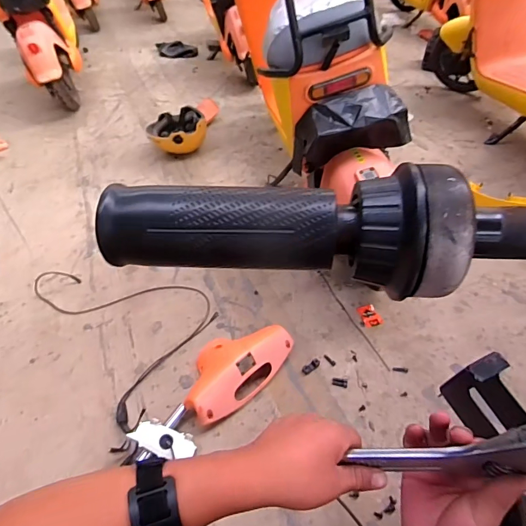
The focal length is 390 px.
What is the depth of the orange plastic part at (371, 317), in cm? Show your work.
Edges: (366, 305), (373, 326)
Actual span ≈ 6.6 cm
Span in the image = sqrt((373 - 366)^2 + (326 - 305)^2) = 22 px
Depth = focal length * actual span / span in the image = 390 * 6.6 / 22 = 117.0 cm
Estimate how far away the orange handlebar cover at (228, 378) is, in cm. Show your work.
Edges: (187, 410), (281, 326)
Actual span ≈ 30.7 cm
Span in the image = sqrt((281 - 187)^2 + (410 - 326)^2) = 126 px
Depth = focal length * actual span / span in the image = 390 * 30.7 / 126 = 95.0 cm
